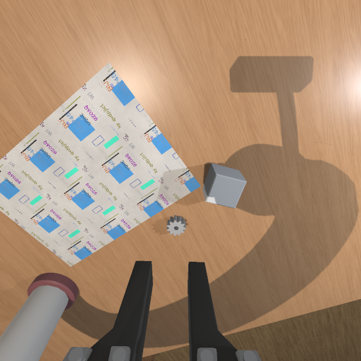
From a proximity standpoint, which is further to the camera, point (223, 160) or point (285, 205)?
point (285, 205)

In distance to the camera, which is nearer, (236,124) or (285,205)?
(236,124)

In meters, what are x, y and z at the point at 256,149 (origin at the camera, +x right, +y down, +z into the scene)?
(0.111, -0.046, 0.307)

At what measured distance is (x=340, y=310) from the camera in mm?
1725

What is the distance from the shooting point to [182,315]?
463mm

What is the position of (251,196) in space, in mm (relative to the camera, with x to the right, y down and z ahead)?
(115, 26, 340)

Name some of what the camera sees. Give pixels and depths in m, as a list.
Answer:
- gear [176, 225]: 0.344 m
- block [223, 186]: 0.282 m

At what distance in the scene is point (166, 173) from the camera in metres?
0.322

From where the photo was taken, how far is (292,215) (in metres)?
0.356

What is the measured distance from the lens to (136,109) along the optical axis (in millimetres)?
283

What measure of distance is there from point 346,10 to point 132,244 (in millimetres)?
440

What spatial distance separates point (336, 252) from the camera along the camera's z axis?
390 millimetres

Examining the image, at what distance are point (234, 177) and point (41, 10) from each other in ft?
0.995

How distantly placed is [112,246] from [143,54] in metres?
0.312

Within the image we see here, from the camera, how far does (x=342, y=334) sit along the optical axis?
6.104ft

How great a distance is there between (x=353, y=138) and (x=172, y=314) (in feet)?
1.550

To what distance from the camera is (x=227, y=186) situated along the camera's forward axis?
283 millimetres

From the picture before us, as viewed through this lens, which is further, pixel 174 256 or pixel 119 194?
pixel 174 256
